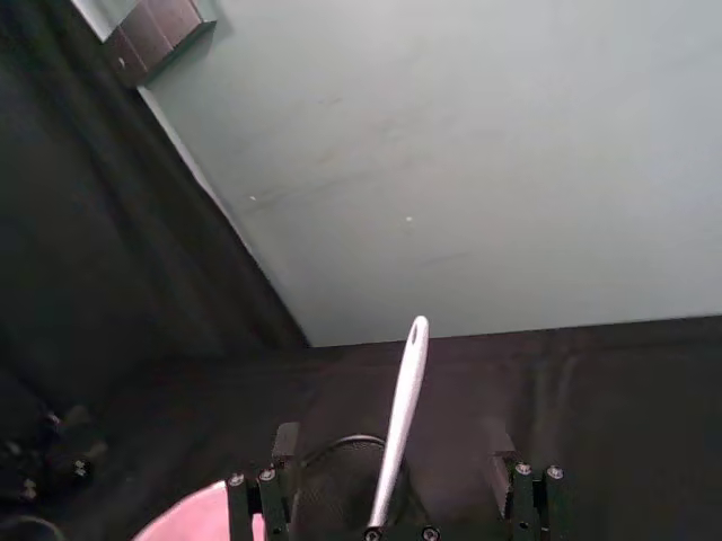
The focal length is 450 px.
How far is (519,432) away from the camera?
0.363m

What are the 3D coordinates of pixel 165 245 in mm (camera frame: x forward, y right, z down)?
(930, -410, -55)

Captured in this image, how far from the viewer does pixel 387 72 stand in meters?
0.662

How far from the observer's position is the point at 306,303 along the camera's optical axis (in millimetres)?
1040

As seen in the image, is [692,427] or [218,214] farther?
[218,214]

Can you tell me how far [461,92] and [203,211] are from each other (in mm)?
584

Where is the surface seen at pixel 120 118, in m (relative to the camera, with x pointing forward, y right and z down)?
(0.855, -0.466, -0.297)

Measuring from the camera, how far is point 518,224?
71.2cm

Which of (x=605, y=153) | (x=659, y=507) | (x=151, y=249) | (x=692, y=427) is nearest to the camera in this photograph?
(x=659, y=507)

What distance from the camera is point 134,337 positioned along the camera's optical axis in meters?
0.920

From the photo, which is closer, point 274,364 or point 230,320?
point 274,364

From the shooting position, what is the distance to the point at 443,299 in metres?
0.860

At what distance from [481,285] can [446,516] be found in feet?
1.683

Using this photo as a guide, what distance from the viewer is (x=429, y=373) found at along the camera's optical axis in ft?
1.537

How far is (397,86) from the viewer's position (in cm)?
66.7

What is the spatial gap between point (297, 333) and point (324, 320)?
0.285 feet

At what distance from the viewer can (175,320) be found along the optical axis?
962mm

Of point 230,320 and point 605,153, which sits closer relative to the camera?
point 605,153

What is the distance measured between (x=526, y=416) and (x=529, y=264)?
0.419m

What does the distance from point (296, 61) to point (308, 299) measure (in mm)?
512

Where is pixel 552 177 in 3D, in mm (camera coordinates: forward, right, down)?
(647, 280, -138)

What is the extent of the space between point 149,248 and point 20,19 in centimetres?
44.4

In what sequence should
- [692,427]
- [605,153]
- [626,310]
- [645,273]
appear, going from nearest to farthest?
[692,427] < [605,153] < [645,273] < [626,310]
